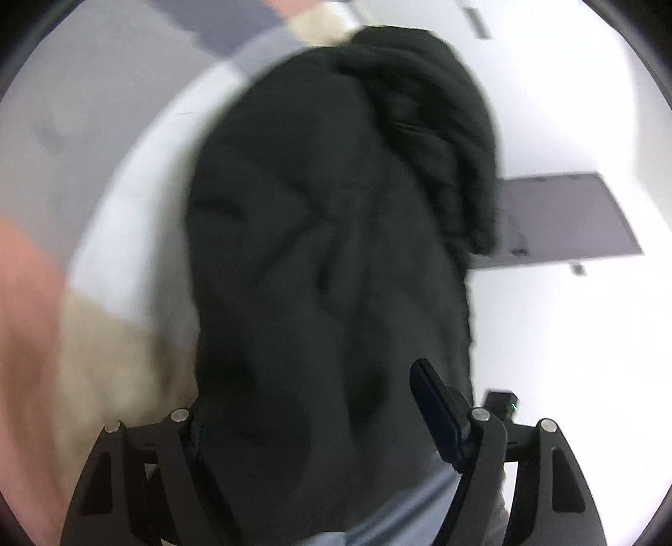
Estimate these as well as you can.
The distance separating the large dark green padded jacket located at <328, 235> and the point at <462, 424> is roughly 123 millimetres.
The distance separating the point at <196, 259> and the point at <553, 282> is roughly 1775 millimetres.
The distance separating the point at <440, 129> and the point at <540, 247> is roughly 1673 millimetres.
The distance separating the point at <452, 398> and the point at <164, 257> is roughly 146 millimetres.
The large dark green padded jacket located at <328, 235> has a depth from the camera of 153 millimetres.
In this image, the depth of the point at <553, 282> is roughly 1168 millimetres.
Along the camera's viewing axis, the point at <462, 424> is 69 millimetres out.
The front-to-back separation from the point at <452, 398> back to the point at <540, 247> is 1224 millimetres.
